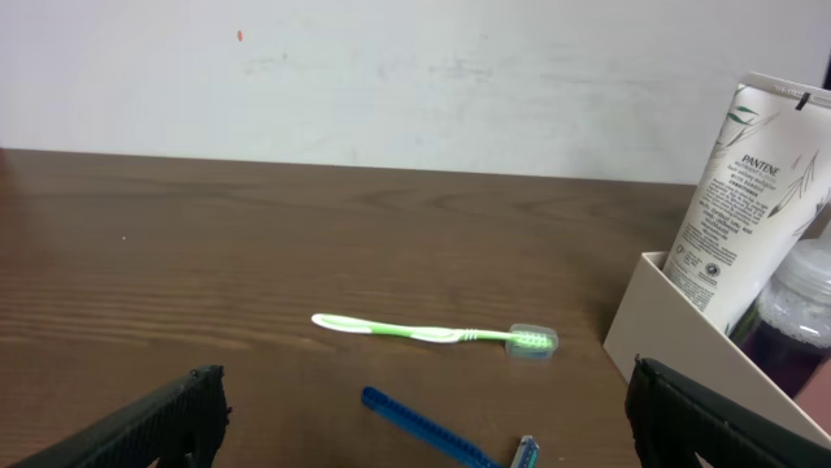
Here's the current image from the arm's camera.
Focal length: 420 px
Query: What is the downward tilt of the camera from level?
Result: approximately 32°
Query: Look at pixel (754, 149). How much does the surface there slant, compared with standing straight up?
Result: approximately 12°
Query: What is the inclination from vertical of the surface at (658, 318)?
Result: approximately 1°
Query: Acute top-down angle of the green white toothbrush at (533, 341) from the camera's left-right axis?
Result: approximately 8°
